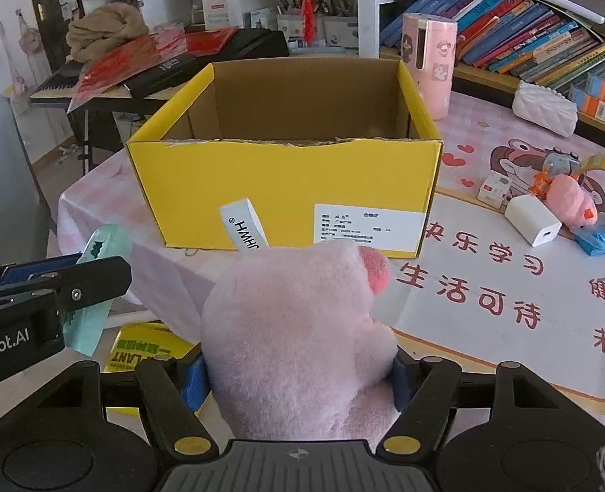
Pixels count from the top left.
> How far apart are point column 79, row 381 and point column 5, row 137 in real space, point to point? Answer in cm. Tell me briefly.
Somewhere around 116.5cm.
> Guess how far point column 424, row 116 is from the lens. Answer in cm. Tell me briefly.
Somewhere near 25.8cm.
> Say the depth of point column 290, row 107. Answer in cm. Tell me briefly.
Maybe 43.1cm.
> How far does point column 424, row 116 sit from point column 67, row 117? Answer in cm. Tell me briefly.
Around 272.1cm, point to point.
